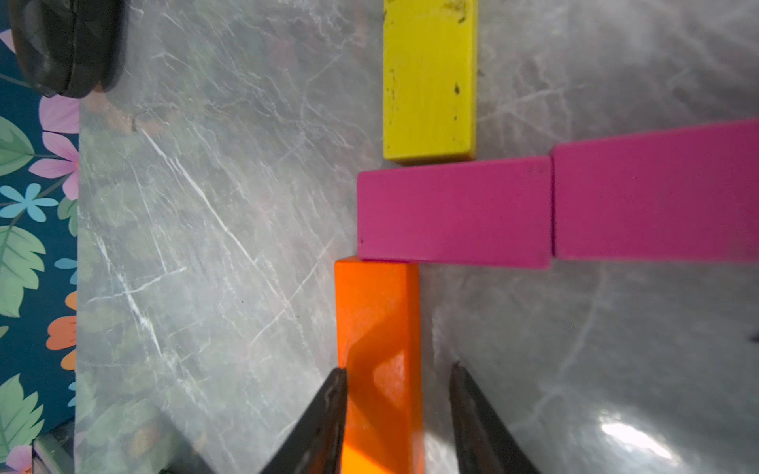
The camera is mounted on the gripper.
In the gripper frame, the vertical correction needed to align with the magenta block located at (454, 213) is 6.1 cm up.
The orange block located at (378, 320) lies roughly 2.9 cm from the fingertips.
In end-effector coordinates, the vertical delta from the gripper's pointing axis to the yellow block located at (429, 82) is 8.9 cm up.
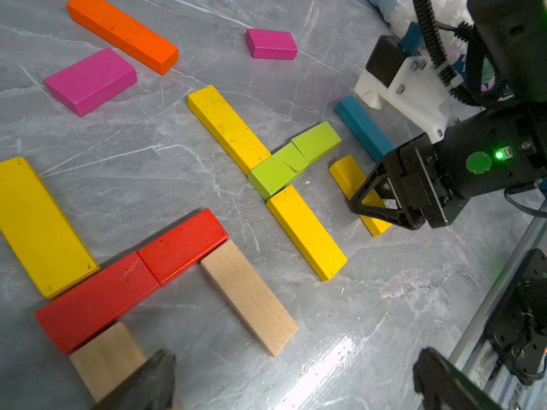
In the gripper frame, the vertical correction needed to align with the lime blocks located at (293, 161) is 2.1 cm up.
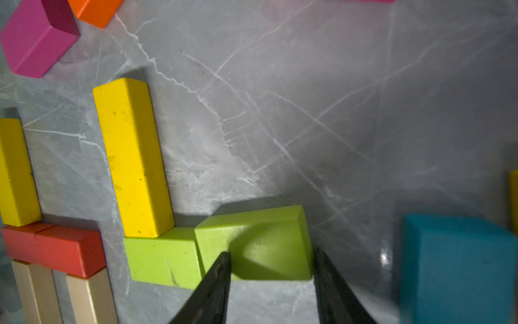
In the gripper frame, the vertical correction needed to align with the yellow bar located at (134, 159) is 4.1 cm up.
